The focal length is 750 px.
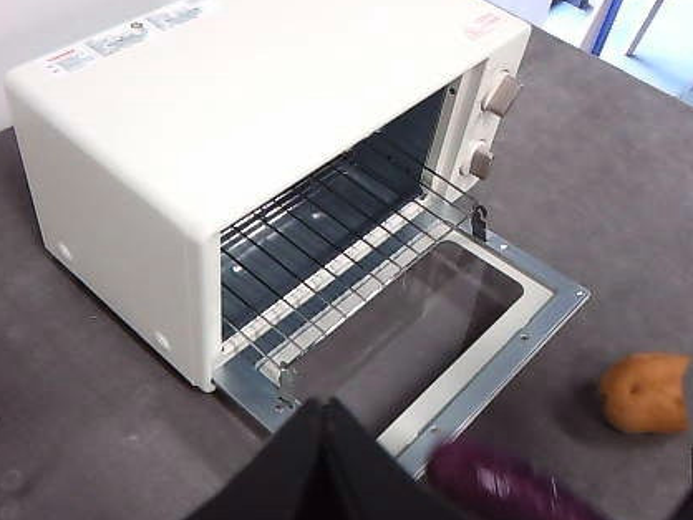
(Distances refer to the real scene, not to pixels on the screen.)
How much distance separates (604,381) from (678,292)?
0.571ft

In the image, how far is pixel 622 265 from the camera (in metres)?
0.744

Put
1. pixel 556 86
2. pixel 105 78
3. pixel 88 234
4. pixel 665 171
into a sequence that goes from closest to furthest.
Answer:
pixel 105 78, pixel 88 234, pixel 665 171, pixel 556 86

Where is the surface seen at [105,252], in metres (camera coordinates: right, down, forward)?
(-0.175, -0.005, 0.542)

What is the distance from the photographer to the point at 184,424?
0.572 m

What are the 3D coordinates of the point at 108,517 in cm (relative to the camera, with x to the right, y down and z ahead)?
(-16.6, 18.0, 51.9)

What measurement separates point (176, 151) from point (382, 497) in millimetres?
406

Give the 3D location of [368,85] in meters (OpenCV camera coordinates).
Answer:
(0.016, -0.125, 0.540)

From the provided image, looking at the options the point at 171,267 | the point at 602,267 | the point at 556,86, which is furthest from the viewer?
the point at 556,86

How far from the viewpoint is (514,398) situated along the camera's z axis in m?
0.626

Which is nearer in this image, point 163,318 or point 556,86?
point 163,318

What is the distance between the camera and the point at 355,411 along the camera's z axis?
23.58 inches

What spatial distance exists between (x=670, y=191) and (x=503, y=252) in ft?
0.872

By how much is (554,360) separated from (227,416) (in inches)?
11.21

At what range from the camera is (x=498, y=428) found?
1.987 ft

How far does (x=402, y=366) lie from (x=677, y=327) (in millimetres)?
264

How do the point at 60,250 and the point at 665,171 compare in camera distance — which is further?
the point at 665,171

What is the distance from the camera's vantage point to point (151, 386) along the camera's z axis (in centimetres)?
59.1

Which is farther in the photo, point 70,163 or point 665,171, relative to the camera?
point 665,171

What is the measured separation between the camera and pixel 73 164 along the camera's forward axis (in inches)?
19.50

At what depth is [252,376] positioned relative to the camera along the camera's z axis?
1.838 ft

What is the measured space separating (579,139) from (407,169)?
10.64 inches

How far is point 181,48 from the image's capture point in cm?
54.1
